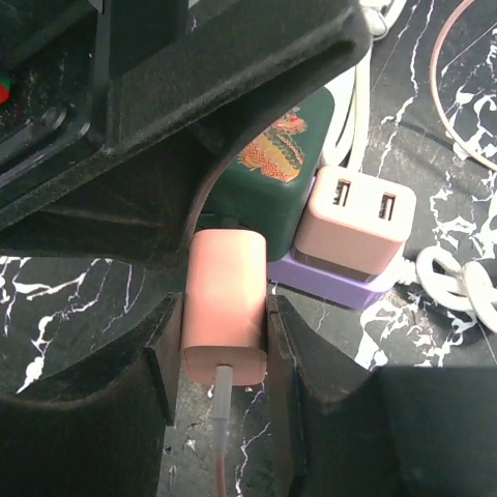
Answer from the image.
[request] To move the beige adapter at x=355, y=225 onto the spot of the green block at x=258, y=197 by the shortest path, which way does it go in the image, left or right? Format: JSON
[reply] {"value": "left"}
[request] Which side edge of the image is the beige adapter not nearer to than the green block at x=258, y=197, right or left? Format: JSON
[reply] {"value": "left"}
